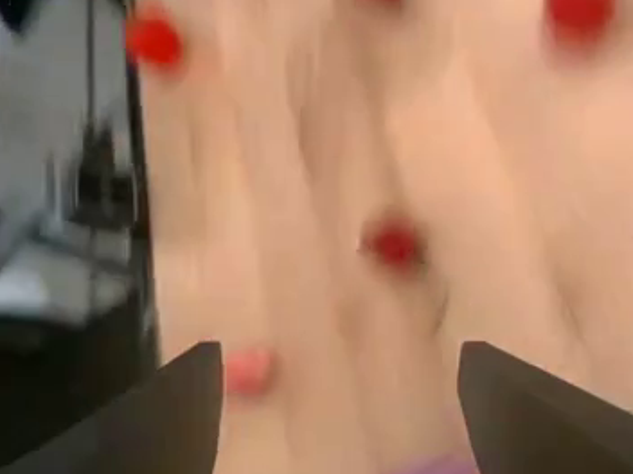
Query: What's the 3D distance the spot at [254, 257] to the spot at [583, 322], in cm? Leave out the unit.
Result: 17.4
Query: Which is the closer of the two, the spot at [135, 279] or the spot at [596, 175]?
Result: spot at [596, 175]
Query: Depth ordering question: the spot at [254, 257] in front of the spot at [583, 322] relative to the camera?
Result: nope
